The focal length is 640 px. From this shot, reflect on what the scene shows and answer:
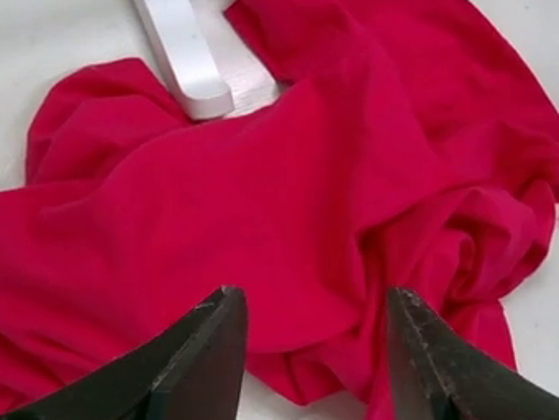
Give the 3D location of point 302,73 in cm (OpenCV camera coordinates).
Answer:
(1.6, -9.0, 42.6)

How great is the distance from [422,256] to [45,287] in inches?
7.58

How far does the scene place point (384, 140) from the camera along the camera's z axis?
0.364m

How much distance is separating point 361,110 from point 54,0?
0.213 metres

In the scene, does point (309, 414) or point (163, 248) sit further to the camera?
point (309, 414)

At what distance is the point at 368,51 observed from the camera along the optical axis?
1.311ft

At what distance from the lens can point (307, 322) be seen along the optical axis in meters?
0.346

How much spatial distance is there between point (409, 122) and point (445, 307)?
0.384 ft

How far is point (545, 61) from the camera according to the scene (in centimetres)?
50.3

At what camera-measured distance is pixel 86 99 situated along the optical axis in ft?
1.264

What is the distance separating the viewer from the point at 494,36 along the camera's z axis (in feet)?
1.519

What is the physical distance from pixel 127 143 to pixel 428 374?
0.942ft

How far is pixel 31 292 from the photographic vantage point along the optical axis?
1.052 ft

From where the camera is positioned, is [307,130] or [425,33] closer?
[307,130]

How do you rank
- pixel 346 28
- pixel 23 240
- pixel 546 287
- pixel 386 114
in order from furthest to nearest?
pixel 546 287 > pixel 346 28 > pixel 386 114 > pixel 23 240

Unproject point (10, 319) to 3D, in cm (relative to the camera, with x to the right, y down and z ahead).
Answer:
(-13.0, 5.3, 32.2)

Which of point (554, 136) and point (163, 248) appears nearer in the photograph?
point (163, 248)

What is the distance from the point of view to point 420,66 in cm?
46.1

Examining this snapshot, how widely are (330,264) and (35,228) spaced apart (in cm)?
15.2

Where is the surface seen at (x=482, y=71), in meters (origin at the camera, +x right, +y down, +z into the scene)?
(0.152, -0.104, 0.470)

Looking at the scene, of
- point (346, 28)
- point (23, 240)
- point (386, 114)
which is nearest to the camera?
point (23, 240)

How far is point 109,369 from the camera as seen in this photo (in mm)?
97

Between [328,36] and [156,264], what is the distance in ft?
0.617
